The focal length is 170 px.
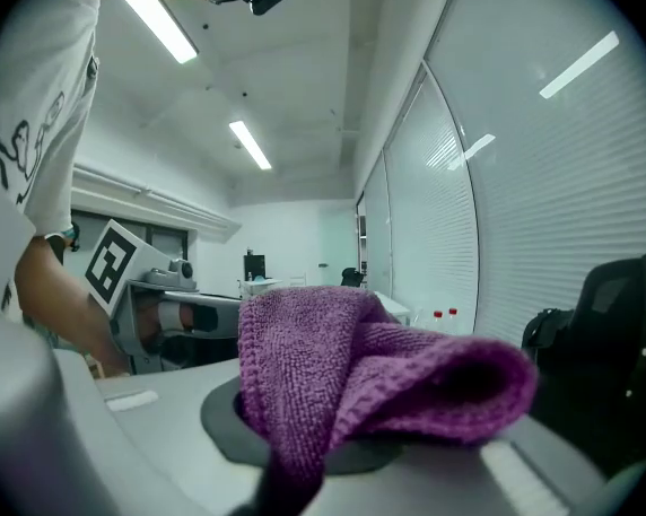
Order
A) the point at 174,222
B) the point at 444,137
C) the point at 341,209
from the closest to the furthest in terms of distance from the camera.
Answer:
the point at 444,137 → the point at 174,222 → the point at 341,209

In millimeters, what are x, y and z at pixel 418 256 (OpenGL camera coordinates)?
(743, 11, -1236)

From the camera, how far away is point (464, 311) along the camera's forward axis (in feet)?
2.326

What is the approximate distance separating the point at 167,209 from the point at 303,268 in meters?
2.907

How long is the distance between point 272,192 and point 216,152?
5.118 feet

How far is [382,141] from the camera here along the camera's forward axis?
1716 mm

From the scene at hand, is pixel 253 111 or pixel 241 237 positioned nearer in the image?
pixel 253 111

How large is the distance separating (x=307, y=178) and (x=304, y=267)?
2.125m

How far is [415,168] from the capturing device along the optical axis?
1.181 m

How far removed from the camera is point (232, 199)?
398.3 centimetres

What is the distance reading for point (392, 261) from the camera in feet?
5.854

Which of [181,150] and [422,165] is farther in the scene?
[181,150]

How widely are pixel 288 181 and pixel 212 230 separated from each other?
2.166 metres

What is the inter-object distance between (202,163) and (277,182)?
5.760ft

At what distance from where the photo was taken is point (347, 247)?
3864 mm

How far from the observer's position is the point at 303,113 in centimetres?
225.3

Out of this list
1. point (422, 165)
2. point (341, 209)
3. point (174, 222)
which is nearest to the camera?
point (422, 165)

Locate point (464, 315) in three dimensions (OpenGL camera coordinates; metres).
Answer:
(0.726, -0.290, -0.706)

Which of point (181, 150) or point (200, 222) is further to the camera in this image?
point (200, 222)

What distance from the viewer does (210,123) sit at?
6.689 feet

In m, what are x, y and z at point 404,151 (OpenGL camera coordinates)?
(0.729, 0.942, -1.302)

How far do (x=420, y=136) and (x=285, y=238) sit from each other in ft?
10.989

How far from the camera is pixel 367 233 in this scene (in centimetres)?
291.4
